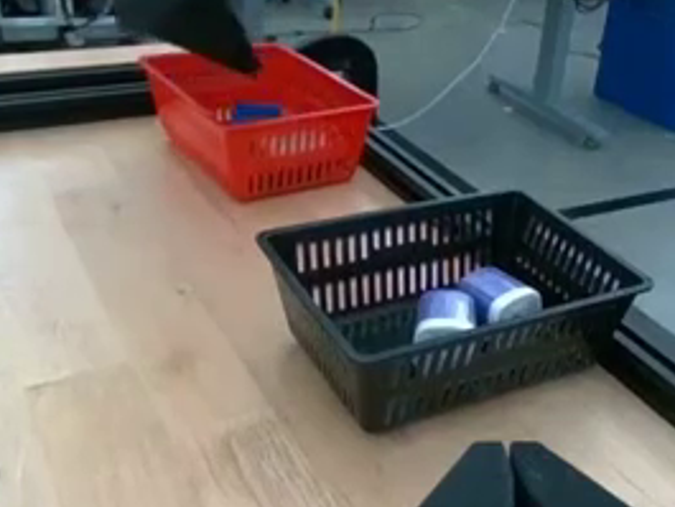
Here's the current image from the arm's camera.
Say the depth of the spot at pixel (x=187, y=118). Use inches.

22.4 in

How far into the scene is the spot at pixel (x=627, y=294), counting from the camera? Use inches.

14.4 in

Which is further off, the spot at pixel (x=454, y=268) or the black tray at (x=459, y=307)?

the spot at pixel (x=454, y=268)

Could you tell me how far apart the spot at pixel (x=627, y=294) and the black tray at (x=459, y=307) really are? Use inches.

3.1 in

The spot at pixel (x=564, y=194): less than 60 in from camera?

no

